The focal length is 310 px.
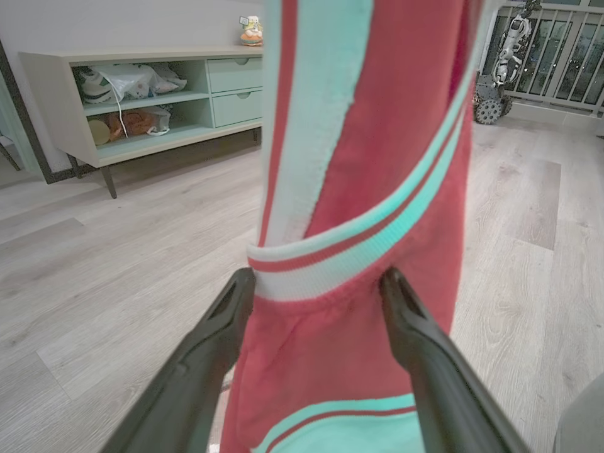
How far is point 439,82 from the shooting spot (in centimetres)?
9.9

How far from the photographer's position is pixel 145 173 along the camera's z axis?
5.095ft

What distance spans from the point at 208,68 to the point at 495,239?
54.64 inches

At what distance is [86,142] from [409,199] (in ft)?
4.621

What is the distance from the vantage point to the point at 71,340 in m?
0.728

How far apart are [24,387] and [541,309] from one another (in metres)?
1.231

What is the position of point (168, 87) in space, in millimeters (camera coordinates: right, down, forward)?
(-577, -607, 1389)

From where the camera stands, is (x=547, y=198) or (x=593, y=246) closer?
(x=593, y=246)

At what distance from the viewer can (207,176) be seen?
1.537m

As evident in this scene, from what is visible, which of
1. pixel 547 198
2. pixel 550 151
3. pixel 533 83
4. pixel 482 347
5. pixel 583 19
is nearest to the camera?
pixel 482 347

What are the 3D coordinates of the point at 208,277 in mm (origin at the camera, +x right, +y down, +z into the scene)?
(-266, 148, 916)

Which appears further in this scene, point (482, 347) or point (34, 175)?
point (34, 175)

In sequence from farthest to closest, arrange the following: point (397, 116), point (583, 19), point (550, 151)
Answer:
1. point (583, 19)
2. point (550, 151)
3. point (397, 116)

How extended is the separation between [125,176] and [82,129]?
37.2cm

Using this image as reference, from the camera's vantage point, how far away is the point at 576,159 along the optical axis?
1989 millimetres

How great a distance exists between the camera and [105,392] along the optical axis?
0.624 meters

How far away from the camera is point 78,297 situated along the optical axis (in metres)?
0.841

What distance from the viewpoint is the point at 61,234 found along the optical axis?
1093 millimetres

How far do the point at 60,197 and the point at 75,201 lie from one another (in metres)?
0.093

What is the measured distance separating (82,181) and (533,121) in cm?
371.1

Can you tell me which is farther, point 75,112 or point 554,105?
point 554,105

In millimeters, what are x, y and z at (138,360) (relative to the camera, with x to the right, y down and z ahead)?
(-348, 288, 683)

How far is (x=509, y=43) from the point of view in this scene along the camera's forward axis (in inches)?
102.54
